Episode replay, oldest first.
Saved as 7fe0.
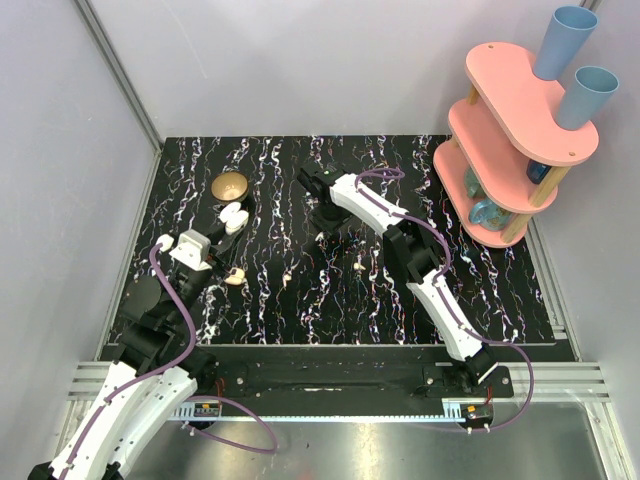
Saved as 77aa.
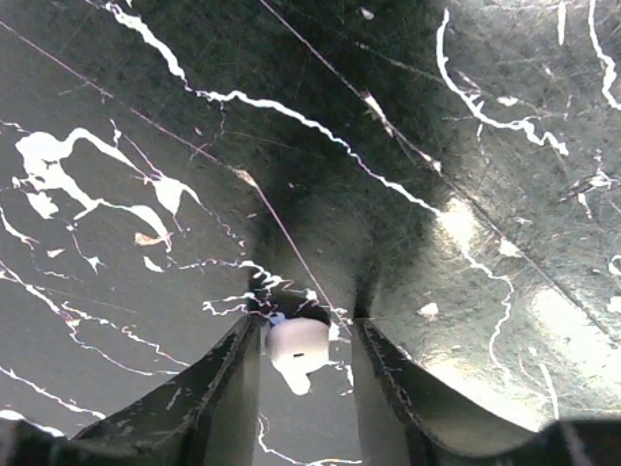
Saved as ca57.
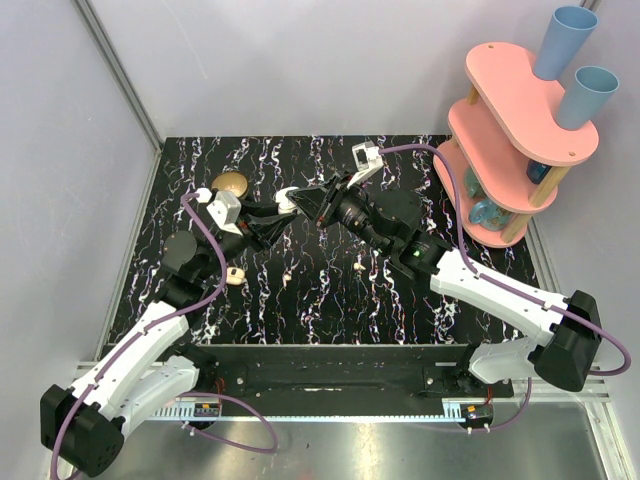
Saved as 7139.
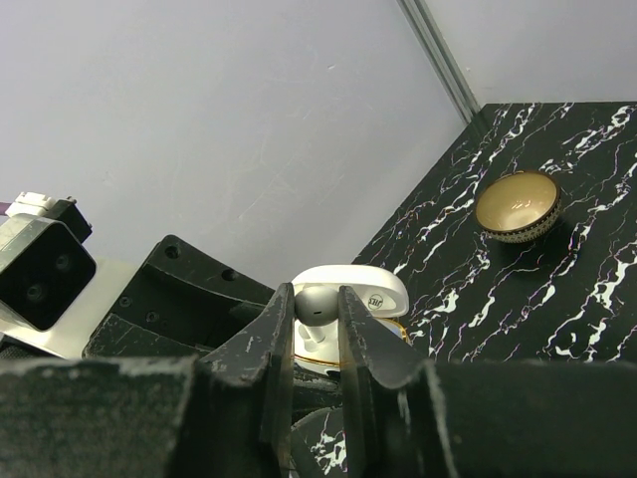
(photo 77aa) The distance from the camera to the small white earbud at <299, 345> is 14 centimeters.
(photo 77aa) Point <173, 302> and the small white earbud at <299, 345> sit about 4 centimeters from each other.
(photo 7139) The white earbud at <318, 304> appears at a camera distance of 14 centimeters.
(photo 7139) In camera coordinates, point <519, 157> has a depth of 65 centimeters.
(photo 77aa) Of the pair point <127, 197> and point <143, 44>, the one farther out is point <127, 197>.
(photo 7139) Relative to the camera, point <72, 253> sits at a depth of 18 centimeters.
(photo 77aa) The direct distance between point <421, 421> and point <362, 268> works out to 6 centimeters.
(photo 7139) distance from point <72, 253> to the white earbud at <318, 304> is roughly 13 centimeters
